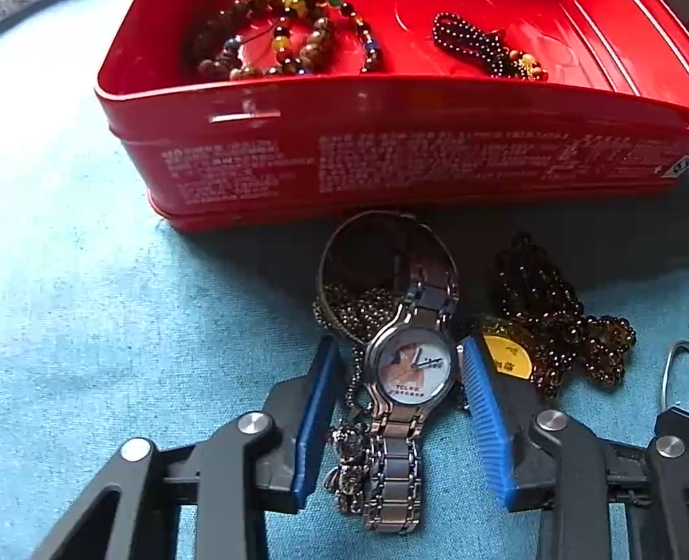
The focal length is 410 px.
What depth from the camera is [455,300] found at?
0.123m

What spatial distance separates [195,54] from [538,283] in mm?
177

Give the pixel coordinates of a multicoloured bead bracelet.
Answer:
[283, 33]

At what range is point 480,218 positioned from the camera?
0.149 metres

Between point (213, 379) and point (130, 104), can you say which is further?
point (213, 379)

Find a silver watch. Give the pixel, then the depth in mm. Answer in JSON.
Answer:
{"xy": [411, 370], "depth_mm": 117}

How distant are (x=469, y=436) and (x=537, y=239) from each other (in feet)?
0.268

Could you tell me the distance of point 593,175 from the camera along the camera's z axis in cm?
13.3

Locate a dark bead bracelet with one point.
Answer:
(484, 47)

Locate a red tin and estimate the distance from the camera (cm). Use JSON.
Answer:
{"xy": [401, 162], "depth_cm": 11.4}

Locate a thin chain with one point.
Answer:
(352, 446)

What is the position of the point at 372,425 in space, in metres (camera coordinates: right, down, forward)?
(0.008, 0.045, 0.118)

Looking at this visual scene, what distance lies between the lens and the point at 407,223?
13.4cm

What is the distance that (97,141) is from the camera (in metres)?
0.150

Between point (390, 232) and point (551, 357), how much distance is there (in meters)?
0.071

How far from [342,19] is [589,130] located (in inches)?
5.64

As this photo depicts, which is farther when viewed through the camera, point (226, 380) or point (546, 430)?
point (226, 380)

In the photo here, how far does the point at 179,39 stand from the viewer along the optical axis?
148mm

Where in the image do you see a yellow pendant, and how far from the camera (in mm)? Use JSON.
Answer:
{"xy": [509, 357], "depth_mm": 125}

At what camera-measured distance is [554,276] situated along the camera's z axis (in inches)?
5.14

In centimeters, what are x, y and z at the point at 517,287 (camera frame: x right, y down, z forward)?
(5.7, 0.3, 12.5)

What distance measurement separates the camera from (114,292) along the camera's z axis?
0.131m

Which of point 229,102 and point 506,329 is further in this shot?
point 506,329
